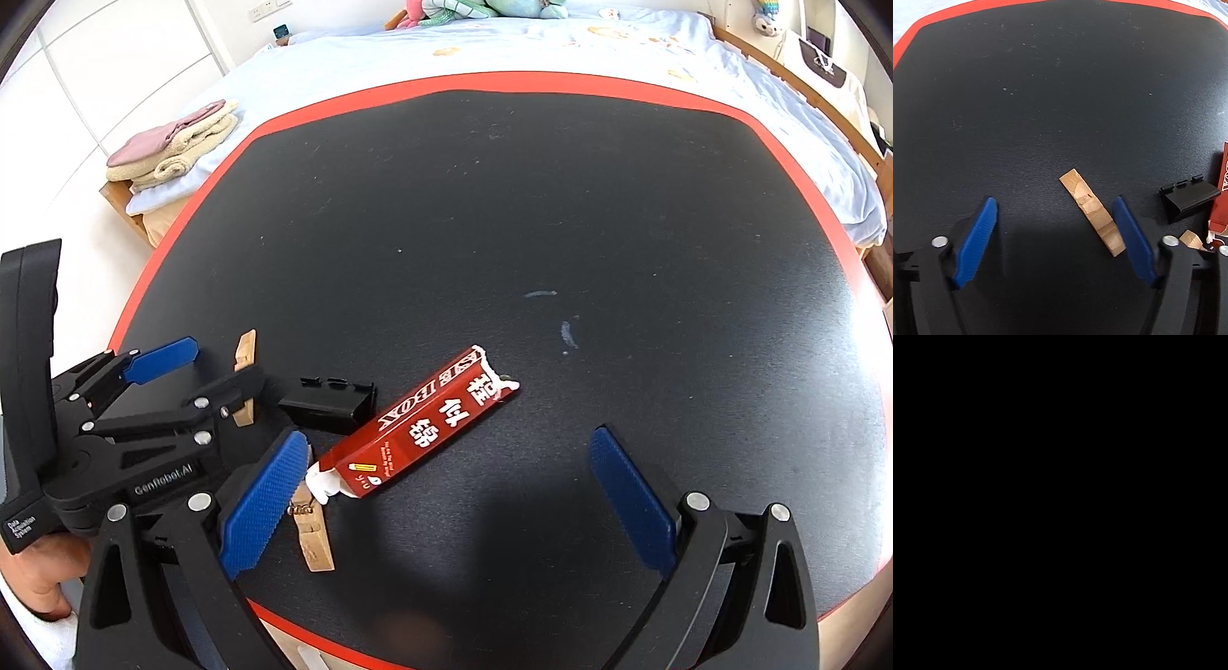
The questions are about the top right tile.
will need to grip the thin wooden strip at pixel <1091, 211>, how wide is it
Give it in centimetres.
1.2cm.
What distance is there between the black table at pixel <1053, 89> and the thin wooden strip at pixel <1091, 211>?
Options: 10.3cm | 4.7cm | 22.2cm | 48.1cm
10.3cm
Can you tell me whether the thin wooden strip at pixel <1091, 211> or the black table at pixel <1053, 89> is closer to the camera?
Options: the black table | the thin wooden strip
the thin wooden strip
